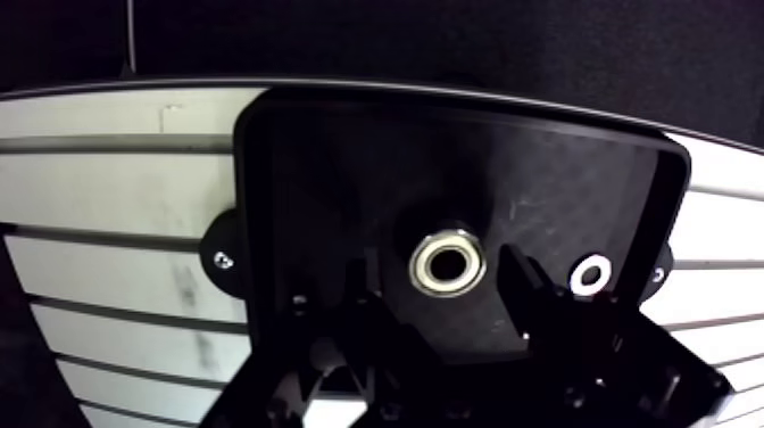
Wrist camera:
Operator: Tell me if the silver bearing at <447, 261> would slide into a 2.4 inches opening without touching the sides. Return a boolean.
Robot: True
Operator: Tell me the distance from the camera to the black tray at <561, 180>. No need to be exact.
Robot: Roughly 7 inches.
